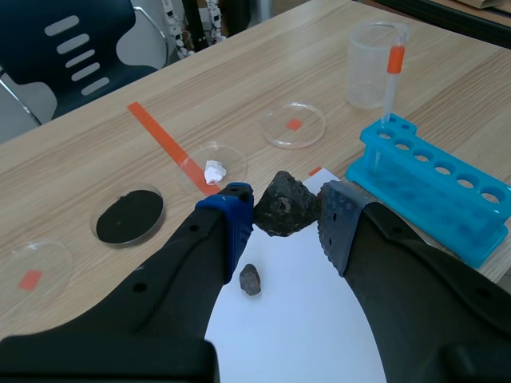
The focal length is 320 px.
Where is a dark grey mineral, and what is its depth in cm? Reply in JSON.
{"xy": [285, 214], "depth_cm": 14.0}
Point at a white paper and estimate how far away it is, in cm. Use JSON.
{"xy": [319, 334], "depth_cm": 27.4}
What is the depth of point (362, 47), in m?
0.39
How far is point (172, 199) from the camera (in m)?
0.39
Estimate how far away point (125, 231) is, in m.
0.36
